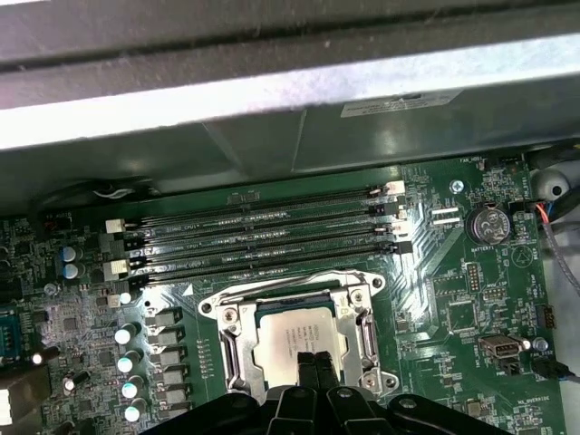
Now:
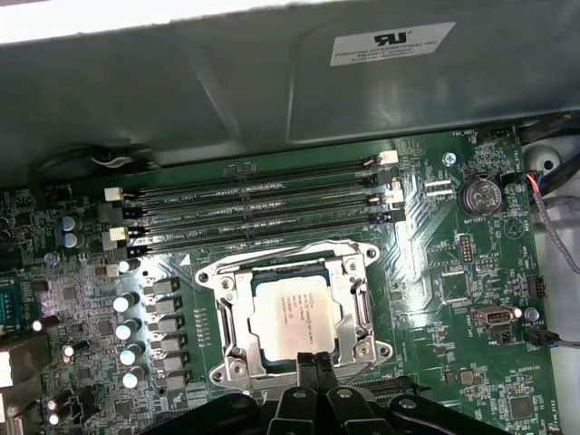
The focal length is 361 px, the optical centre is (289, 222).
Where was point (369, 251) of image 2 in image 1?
[375, 281]
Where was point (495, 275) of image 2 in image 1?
[503, 305]
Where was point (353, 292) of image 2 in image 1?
[359, 323]
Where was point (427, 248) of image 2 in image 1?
[434, 277]
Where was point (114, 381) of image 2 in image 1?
[116, 413]
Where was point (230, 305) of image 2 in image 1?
[234, 337]
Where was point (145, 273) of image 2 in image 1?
[147, 303]
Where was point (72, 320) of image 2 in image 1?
[72, 351]
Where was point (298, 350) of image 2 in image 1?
hidden
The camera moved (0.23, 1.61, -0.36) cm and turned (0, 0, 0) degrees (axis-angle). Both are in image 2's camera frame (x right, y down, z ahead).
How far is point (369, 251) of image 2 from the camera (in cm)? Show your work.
Same point in image 1: (375, 281)
Lens distortion: small
Without the rotation = (375, 281) rotated by (0, 0, 0) degrees = (375, 281)
Disparity in y = 281 - 251 = 30 px
Pixels from centre = 281 - 222 = 59 px
Depth = (focal length * move down - pixels from centre * move ahead) / disparity = (361 * 1.61 - 59 * (-0.36)) / 30 = (581.21 - (-21.24)) / 30 = 602.45 / 30 = 20.1 cm
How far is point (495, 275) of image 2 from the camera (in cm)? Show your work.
Same point in image 1: (503, 305)
Lens distortion: small
Without the rotation = (503, 305) rotated by (0, 0, 0) degrees = (503, 305)
Disparity in y = 305 - 275 = 30 px
Pixels from centre = 305 - 222 = 83 px
Depth = (focal length * move down - pixels from centre * move ahead) / disparity = (361 * 1.61 - 83 * (-0.36)) / 30 = (581.21 - (-29.88)) / 30 = 611.09 / 30 = 20.4 cm
